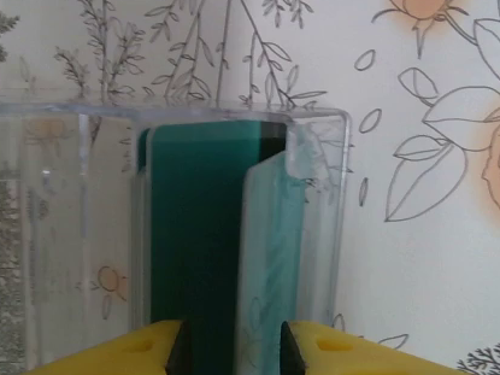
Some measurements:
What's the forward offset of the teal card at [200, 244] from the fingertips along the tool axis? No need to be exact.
1 cm or so.
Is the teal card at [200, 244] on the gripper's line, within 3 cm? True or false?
true
